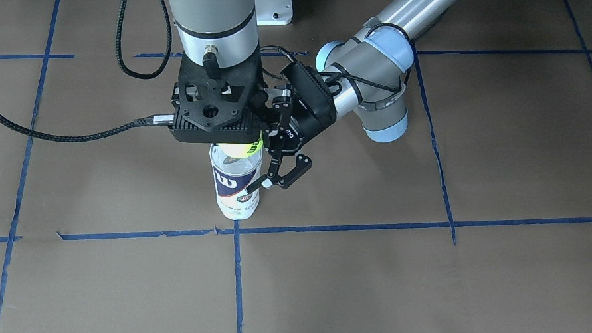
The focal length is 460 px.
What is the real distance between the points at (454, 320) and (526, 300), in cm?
14.2
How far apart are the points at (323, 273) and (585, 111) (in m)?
0.671
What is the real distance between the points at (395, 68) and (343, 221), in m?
0.300
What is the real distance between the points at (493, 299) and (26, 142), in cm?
90.8
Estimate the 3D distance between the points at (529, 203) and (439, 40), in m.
0.408
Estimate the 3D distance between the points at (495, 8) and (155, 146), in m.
0.849
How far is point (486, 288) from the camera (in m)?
0.812
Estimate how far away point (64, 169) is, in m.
0.870
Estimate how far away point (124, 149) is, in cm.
89.1
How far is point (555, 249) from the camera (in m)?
0.847
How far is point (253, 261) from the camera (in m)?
0.811
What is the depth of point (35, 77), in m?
0.956
